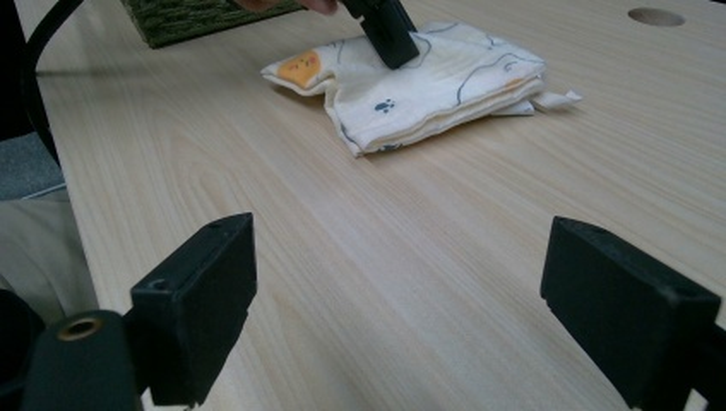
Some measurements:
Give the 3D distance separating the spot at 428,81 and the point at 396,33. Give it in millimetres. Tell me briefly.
They're about 39 millimeters apart.
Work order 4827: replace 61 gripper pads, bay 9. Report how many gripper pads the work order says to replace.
The work order says to replace 61 gripper pads.
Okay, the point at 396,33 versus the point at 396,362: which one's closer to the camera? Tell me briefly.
The point at 396,362, it seems.
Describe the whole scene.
A folded white cloth with an orange patch and small dark drawings lies on a light wood-grain table, and a black tool or gripper tip is touching it from above. Part of a hand and the edge of a green, grass-like mat are visible at the top. Two black gripper jaws frame the foreground on the left and right.
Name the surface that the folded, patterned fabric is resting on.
On a light wood-grain table
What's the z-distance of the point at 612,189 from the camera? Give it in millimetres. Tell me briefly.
The point at 612,189 sits about 210 millimeters away.
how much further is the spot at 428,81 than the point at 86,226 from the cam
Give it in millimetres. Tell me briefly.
The spot at 428,81 sits 54 millimeters further back.
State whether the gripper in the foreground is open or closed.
The gripper is open, with a wide gap between its two jaws.
